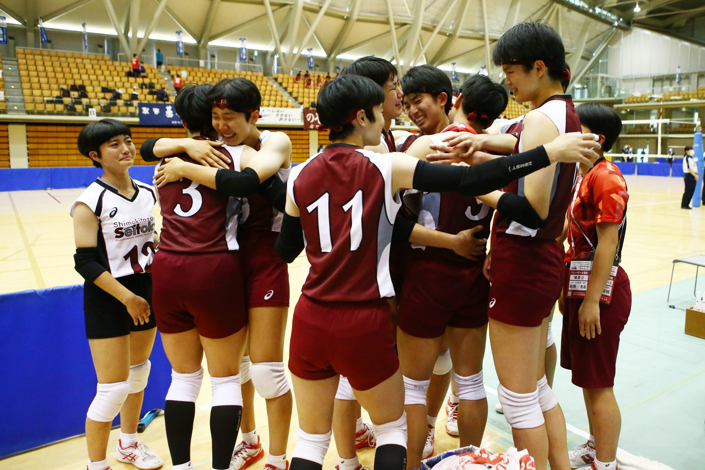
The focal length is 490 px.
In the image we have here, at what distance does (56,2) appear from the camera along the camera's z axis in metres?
20.4

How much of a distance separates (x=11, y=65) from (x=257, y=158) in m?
22.1

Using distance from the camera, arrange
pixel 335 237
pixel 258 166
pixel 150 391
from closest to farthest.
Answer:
pixel 335 237, pixel 258 166, pixel 150 391

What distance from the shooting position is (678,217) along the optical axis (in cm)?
1155

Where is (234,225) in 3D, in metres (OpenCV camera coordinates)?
(-0.54, -0.05, 2.22)

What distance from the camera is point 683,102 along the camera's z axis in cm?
2823

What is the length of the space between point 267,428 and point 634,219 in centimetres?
1117

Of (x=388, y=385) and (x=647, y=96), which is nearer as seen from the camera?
(x=388, y=385)

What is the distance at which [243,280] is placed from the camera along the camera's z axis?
226cm

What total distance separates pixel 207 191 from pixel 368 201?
87 cm

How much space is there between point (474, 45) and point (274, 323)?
30950mm

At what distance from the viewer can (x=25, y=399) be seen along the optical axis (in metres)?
2.71

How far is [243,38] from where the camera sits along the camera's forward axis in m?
24.0

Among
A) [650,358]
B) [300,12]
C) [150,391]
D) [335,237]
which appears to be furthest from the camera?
[300,12]

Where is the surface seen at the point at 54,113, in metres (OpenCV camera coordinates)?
(-10.55, -4.28, 17.33)

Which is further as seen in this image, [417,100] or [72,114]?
[72,114]

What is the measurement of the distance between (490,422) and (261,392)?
1526 millimetres

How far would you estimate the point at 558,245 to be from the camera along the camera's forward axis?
2025 mm

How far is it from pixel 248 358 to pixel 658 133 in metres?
34.0

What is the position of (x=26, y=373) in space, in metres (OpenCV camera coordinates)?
(-1.81, 0.77, 2.72)

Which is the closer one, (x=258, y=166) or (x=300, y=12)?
(x=258, y=166)

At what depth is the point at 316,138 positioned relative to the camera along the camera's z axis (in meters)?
23.4

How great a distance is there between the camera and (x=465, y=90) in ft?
7.34
